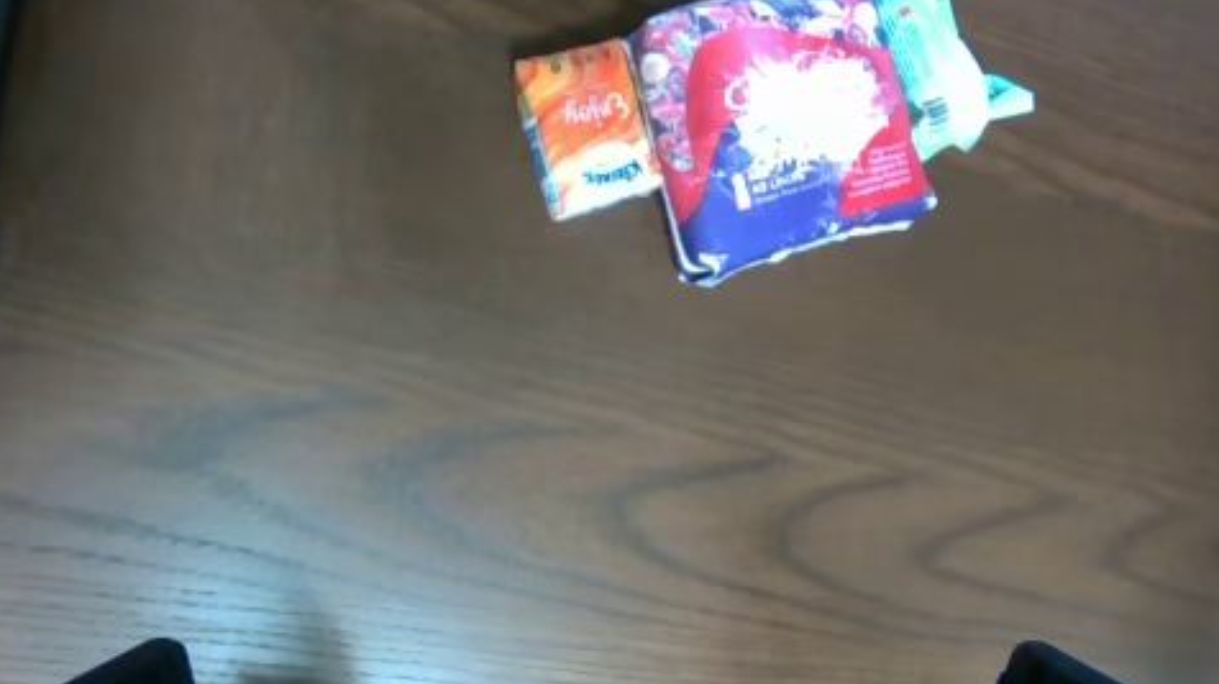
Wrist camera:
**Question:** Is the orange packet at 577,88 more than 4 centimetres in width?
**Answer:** Yes

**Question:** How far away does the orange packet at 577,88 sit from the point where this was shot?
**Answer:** ~38.5 centimetres

